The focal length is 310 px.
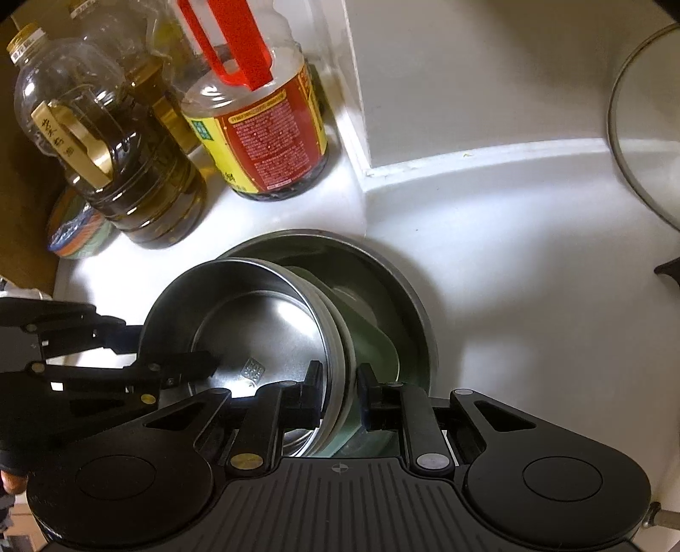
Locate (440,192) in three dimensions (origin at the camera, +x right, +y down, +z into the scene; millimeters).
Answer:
(92, -88, 249)

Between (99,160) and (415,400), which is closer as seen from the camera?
(415,400)

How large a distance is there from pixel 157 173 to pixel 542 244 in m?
0.36

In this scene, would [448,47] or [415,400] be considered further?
[448,47]

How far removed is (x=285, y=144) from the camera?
0.807 ft

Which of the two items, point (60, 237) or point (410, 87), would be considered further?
point (60, 237)

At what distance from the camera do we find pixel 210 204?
333mm

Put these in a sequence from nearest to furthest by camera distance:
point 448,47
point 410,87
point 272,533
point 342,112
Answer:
point 272,533 → point 448,47 → point 410,87 → point 342,112

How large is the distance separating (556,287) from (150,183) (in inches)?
14.81

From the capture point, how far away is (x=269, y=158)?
25.0cm

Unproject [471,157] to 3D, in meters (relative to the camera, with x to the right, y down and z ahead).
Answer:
(0.114, -0.115, 0.227)

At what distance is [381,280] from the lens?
23.3 cm

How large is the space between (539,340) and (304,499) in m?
0.24

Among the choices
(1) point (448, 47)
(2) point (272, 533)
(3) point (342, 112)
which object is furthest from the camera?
(3) point (342, 112)

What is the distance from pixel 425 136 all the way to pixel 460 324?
0.481 feet

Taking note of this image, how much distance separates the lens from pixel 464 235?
26.4 cm

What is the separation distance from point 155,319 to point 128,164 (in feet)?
0.55

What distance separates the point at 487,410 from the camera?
0.08m

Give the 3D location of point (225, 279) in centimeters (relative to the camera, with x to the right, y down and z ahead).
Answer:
(-5.3, -0.9, 15.6)

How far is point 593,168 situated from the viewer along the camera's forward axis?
0.25m

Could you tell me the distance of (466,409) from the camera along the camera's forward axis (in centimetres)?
7.6

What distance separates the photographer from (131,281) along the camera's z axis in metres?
0.32

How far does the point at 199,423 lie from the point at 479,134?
10.39 inches
